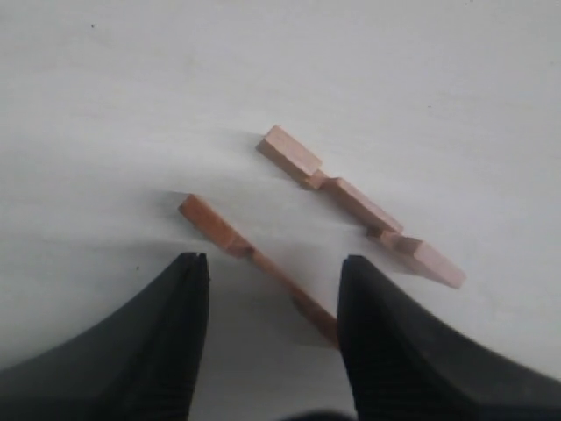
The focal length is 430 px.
[INFO] the point at (x=237, y=37) observed depth: 5.9 inches
[INFO] camera range to the point at (x=309, y=246): 5.9 inches
[INFO] depth to the point at (x=305, y=125): 6.0 inches
[INFO] less depth (the point at (x=436, y=42) vs the point at (x=274, y=139)): The point at (x=274, y=139)
[INFO] camera range to the point at (x=434, y=224): 6.2 inches
[INFO] distance between the point at (x=436, y=42) and the point at (x=475, y=146): 1.6 inches
[INFO] lens-to-point at (x=475, y=146) distance: 6.4 inches
